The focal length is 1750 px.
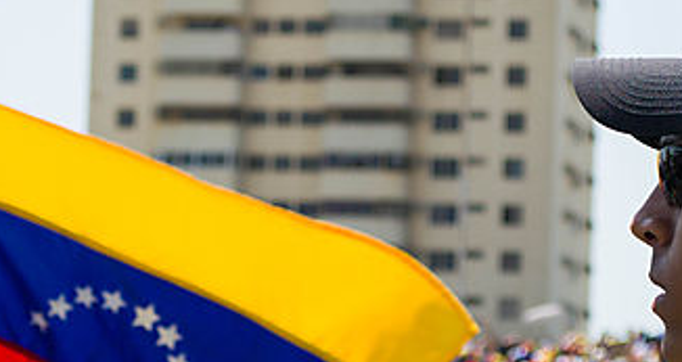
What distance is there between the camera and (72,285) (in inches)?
206

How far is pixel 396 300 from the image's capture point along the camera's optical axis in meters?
5.31

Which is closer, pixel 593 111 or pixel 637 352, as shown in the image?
pixel 593 111

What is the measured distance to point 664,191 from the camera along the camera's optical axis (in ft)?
6.68

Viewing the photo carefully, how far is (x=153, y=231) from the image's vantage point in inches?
208

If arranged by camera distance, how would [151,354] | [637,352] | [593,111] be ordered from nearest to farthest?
[593,111] < [151,354] < [637,352]

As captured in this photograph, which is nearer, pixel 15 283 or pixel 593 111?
pixel 593 111

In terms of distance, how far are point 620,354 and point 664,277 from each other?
1420 inches

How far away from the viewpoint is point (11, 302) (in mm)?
5218

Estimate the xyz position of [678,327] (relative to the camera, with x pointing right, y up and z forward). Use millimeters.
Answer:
(379, -164, 1981)

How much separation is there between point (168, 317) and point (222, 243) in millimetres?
274

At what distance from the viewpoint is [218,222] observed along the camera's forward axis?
5.29m

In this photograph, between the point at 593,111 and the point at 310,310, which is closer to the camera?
the point at 593,111

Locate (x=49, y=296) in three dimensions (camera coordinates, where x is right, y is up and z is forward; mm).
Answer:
(-869, -343, 5204)

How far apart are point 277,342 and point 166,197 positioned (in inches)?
21.9

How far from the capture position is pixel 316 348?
17.2ft

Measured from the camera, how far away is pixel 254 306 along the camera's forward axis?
5254 millimetres

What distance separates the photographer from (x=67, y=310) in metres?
5.21

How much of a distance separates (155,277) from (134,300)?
10 centimetres

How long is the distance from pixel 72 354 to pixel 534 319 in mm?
66373

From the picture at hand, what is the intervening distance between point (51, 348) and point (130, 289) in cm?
29

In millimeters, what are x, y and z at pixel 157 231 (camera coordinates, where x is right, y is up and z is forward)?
(-555, -152, 5295)

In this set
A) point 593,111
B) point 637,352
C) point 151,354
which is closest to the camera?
point 593,111
